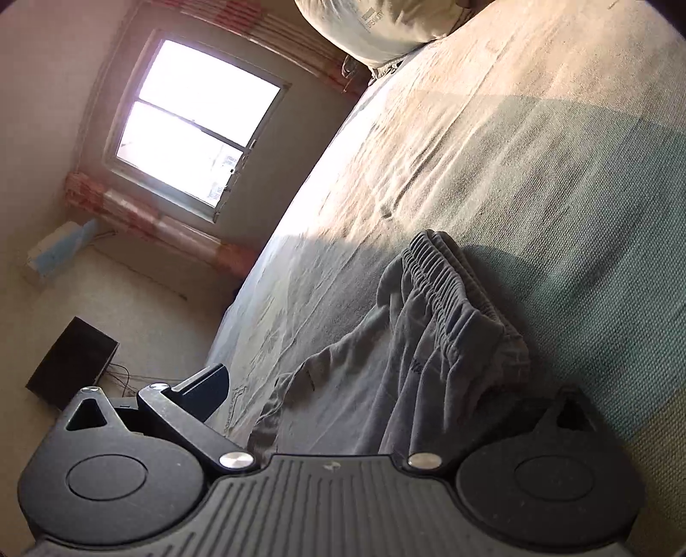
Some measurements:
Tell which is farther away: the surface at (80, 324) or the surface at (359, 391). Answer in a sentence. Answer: I'd go with the surface at (80, 324).
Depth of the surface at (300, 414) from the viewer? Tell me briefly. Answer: Close to 284 millimetres.
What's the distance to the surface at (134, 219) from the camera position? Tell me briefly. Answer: 2523 millimetres.
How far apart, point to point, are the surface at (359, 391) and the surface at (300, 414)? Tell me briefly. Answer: Around 92 millimetres, point to point.
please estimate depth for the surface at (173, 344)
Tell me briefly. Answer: 2380 millimetres.
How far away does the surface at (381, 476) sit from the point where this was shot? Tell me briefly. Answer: Looks like 54 millimetres.
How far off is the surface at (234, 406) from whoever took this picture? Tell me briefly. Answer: About 584 millimetres.
